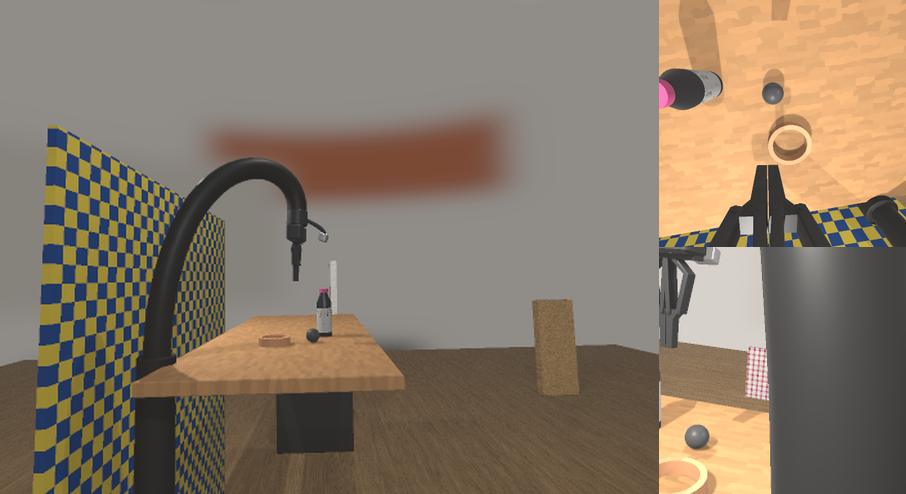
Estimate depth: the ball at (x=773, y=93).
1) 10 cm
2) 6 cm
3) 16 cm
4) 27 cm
4
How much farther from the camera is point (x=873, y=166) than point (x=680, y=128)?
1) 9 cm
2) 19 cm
1
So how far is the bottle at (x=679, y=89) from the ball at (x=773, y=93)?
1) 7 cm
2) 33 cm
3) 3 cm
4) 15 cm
4
